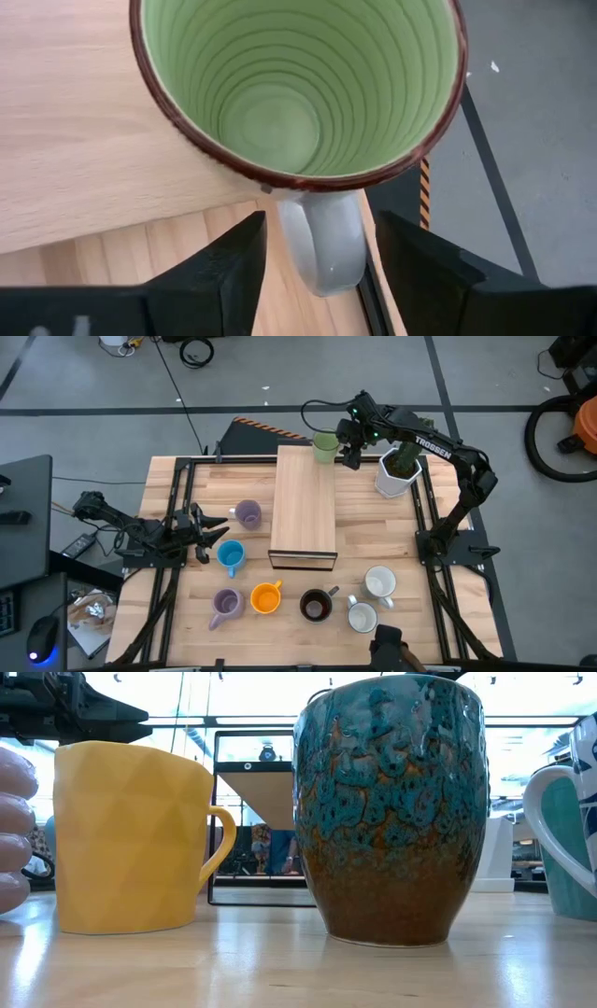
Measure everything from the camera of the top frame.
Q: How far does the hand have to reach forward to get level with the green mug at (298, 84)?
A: Around 4.3 centimetres.
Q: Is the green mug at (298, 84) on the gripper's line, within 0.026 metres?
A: No.
